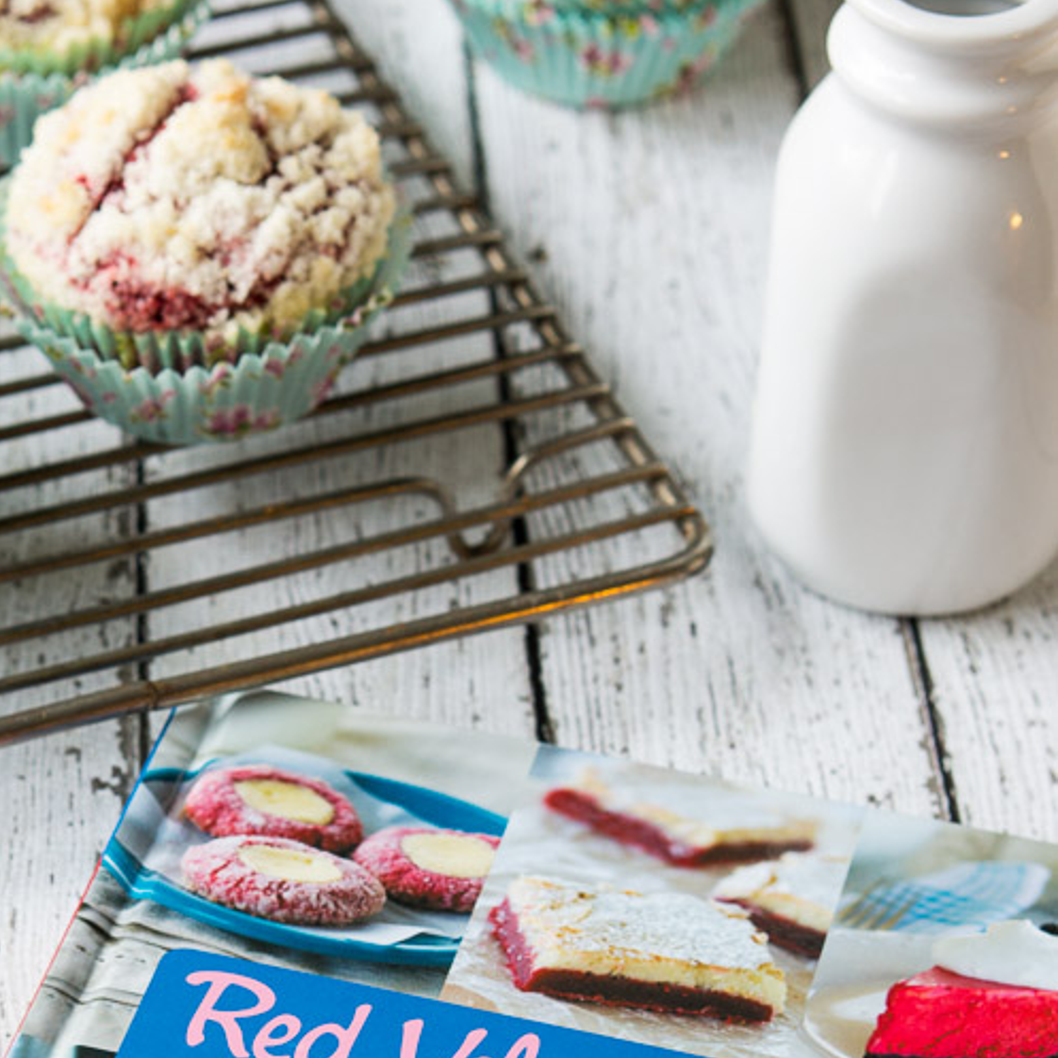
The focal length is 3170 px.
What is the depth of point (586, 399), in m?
0.59
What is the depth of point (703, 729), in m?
0.55
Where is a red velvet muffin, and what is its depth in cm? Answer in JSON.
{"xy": [199, 205], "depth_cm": 55.6}
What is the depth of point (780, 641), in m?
0.57
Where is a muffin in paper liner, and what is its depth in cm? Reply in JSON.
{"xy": [184, 360], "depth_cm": 56.5}
